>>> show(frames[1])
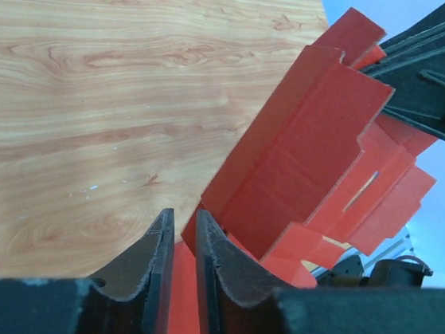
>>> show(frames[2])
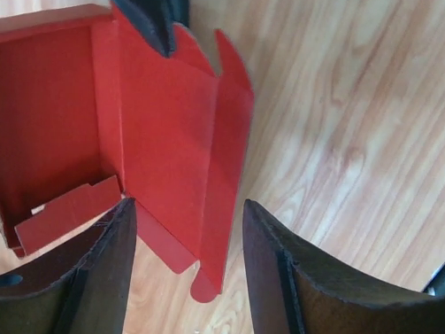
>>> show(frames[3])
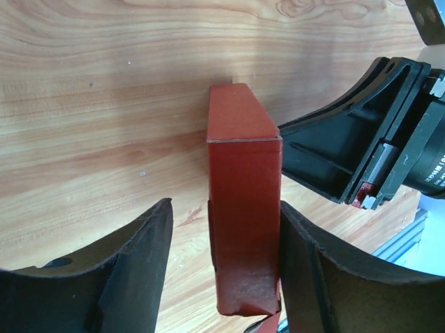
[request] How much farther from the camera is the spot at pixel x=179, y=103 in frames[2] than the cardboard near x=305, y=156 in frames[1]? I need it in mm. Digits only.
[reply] 67
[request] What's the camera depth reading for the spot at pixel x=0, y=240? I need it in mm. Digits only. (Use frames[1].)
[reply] 304
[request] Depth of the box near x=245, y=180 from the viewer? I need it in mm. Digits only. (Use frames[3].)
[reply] 105
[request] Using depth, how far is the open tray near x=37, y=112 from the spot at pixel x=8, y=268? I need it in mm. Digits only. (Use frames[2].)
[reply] 317
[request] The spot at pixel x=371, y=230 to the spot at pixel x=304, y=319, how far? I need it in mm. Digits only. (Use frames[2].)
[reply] 139
